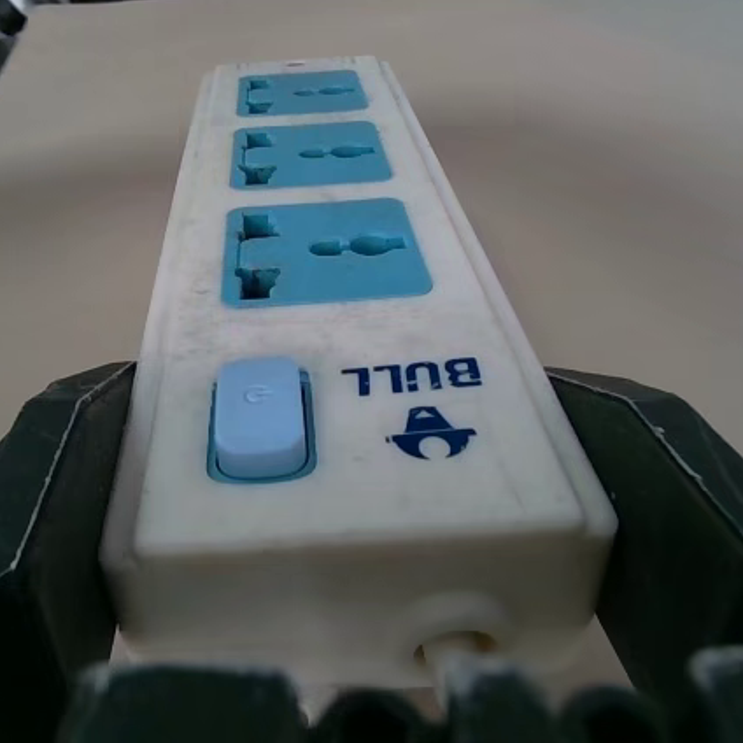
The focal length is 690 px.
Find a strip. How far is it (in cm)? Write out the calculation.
Location: (337, 360)
Edge pixels: (144, 341), (560, 405)
Size in pixels = sqrt((560 - 144)^2 + (405 - 341)^2) = 421 px
Actual size ≈ 5.8 cm
Distance = focal length * actual size / size in pixels = 690 * 5.8 / 421 = 9.5 cm
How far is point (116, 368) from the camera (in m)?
0.093
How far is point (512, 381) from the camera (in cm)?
8.8
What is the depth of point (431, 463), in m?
0.078
